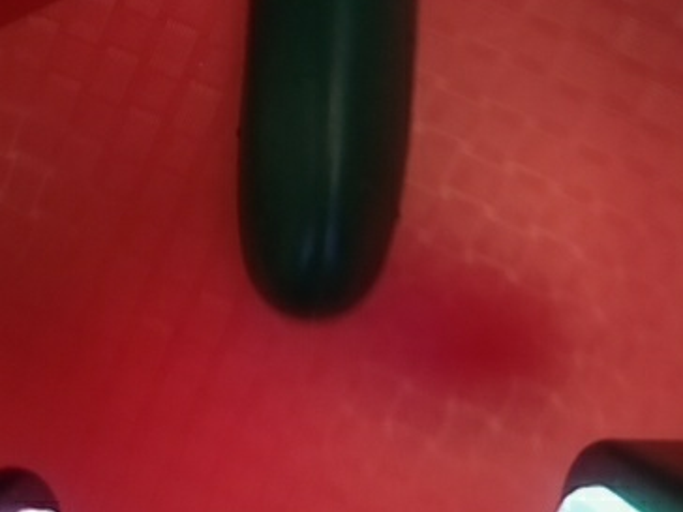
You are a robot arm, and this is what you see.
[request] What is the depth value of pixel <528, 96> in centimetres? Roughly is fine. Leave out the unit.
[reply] 12
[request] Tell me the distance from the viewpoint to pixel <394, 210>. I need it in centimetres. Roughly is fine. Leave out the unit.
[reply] 11
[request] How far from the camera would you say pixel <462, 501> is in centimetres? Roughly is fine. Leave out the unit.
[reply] 12
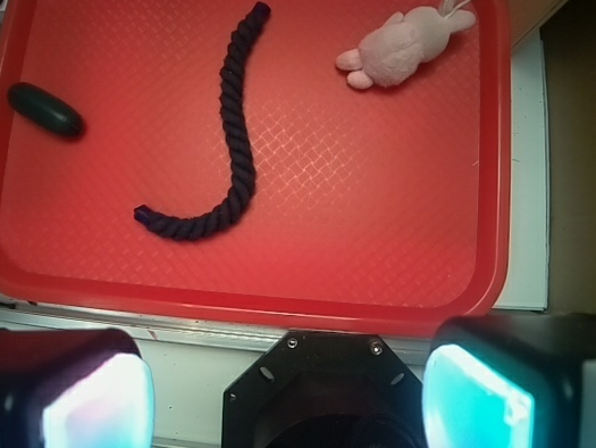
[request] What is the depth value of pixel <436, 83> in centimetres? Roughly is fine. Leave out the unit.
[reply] 30
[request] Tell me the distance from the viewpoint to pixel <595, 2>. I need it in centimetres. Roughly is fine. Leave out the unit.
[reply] 25
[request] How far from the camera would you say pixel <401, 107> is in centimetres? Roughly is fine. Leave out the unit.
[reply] 30
